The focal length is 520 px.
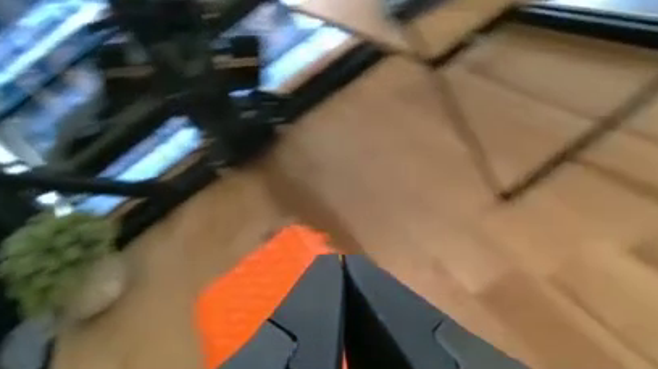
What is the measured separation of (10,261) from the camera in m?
0.591

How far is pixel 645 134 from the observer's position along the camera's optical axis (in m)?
0.410

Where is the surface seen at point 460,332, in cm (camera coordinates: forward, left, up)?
(7.2, -1.8, -2.0)

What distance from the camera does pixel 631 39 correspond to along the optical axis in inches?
19.92

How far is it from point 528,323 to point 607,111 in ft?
0.691

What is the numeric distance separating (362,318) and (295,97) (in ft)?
2.462

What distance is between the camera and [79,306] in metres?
0.634

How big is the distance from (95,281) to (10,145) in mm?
3163

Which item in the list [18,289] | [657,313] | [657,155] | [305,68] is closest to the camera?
[657,313]

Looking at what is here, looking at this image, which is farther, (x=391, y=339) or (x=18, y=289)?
(x=18, y=289)

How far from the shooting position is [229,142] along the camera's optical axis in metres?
0.770

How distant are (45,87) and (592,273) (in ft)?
11.523

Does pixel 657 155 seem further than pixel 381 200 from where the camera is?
No

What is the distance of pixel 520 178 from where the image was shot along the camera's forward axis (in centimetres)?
44.2

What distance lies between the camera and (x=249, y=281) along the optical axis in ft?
1.414

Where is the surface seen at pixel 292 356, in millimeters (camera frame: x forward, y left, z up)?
(63, 4, -21)

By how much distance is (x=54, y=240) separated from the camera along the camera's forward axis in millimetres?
601

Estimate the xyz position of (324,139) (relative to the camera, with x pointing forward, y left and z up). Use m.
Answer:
(0.696, 0.007, 0.060)

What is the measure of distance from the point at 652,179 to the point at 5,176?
742mm

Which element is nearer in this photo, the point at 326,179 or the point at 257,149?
the point at 326,179

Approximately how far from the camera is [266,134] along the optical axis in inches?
30.73

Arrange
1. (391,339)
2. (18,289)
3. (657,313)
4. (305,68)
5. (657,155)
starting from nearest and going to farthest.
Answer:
(391,339)
(657,313)
(657,155)
(18,289)
(305,68)

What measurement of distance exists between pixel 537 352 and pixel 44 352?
2.004 feet
